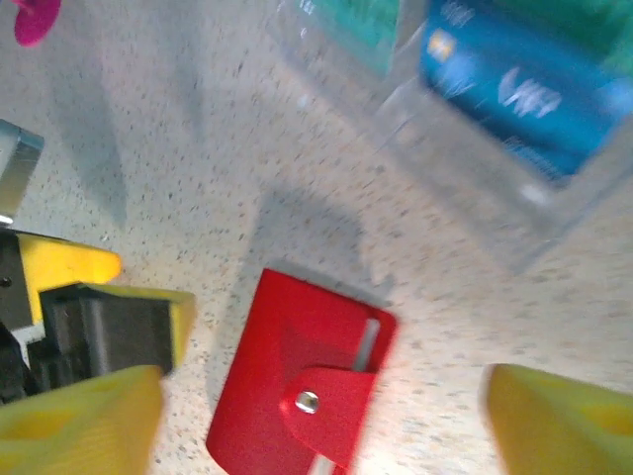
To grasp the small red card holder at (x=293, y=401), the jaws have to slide left.
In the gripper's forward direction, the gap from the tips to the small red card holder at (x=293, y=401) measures 7cm.
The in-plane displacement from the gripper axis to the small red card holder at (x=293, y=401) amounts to 1cm left and 9cm down.
